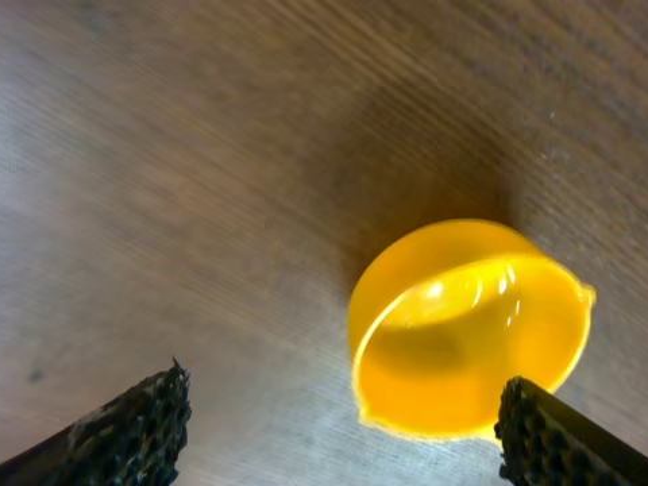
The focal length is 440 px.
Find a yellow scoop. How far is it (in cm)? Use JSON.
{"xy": [469, 309], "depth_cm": 14.1}
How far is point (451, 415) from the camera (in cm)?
13.3
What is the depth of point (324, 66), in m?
0.114
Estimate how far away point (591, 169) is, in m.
0.132
